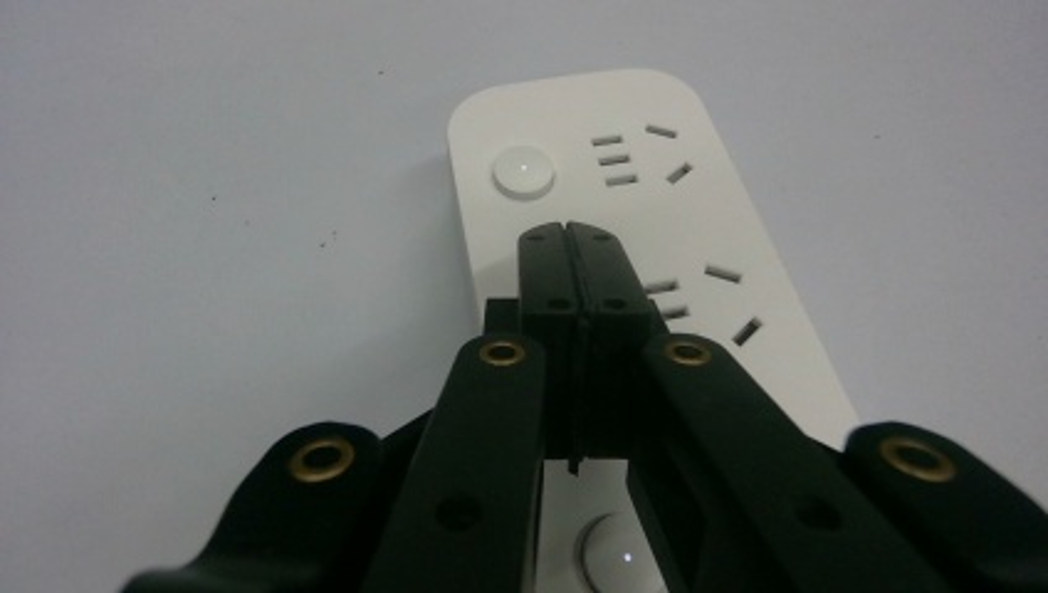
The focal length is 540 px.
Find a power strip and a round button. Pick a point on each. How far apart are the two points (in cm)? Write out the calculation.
Power strip: at (591, 149), depth ≈ 13.3 cm
Round button: at (522, 171), depth ≈ 12.8 cm
Offset in the image plane ≈ 1.8 cm
Depth offset = 13.3 - 12.8 = 0.5 cm
Total distance = √(offset in the image plane² + depth offset²) = √(1.8² + 0.5²) = 1.9 cm
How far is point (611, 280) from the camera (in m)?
0.088
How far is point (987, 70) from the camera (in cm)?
19.6
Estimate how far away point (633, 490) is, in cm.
8.1
